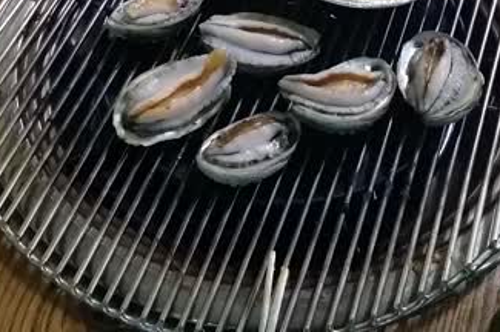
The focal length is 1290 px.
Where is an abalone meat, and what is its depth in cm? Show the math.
Pixel: (173, 99)
Endpoints: (116, 129), (236, 65)
Apparent span = sqrt((236 - 116)**2 + (129 - 65)**2) = 136 px
True span ~ 6.8 cm
Distance = focal length * true span / apparent span = 1290 * 6.8 / 136 = 64.5 cm
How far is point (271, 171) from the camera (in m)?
0.62
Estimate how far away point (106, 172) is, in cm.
64.5
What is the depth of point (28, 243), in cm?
61.5
